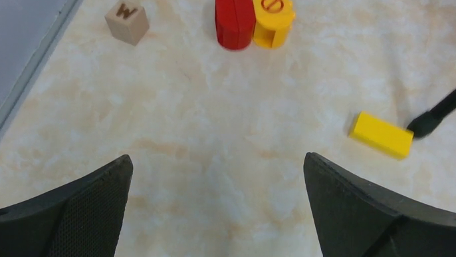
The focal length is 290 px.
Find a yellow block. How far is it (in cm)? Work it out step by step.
Position in the image: (387, 138)
Endpoints: (354, 122), (410, 148)
Size in the image = √((410 − 354)² + (148 − 122)²) = 62 px
True size ≈ 5.3 cm
Depth = focal length × true size ÷ size in the image = 290 × 5.3 ÷ 62 = 24.8 cm
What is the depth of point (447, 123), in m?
0.277
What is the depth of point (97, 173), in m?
0.111
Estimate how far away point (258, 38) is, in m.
0.312
